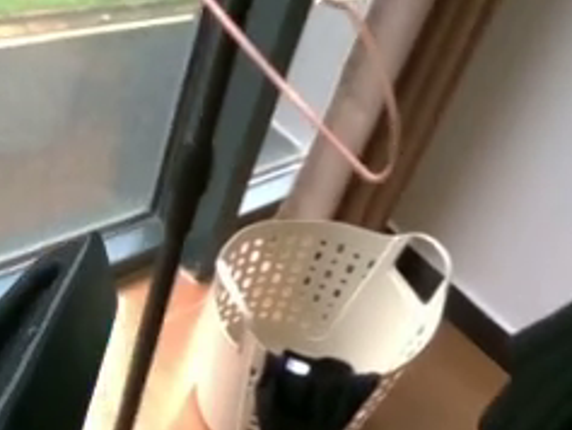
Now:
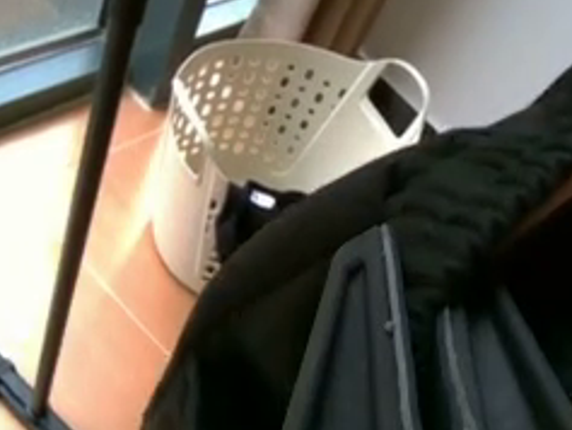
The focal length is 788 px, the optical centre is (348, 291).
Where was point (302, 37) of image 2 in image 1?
[335, 212]
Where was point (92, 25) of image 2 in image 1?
[144, 209]
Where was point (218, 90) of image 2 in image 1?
[258, 265]
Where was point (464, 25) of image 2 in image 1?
[485, 196]
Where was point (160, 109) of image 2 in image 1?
[204, 283]
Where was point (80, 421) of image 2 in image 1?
out of view
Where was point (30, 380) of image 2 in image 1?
out of view
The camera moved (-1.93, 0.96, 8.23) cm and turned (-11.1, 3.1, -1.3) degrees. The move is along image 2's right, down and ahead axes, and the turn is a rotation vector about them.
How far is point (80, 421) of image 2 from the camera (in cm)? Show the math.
Match in image 1: out of view, so can't triangulate
Depth ≈ 119.6 cm
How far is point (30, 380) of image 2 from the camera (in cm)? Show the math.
Match in image 1: out of view, so can't triangulate
Depth ≈ 121.3 cm
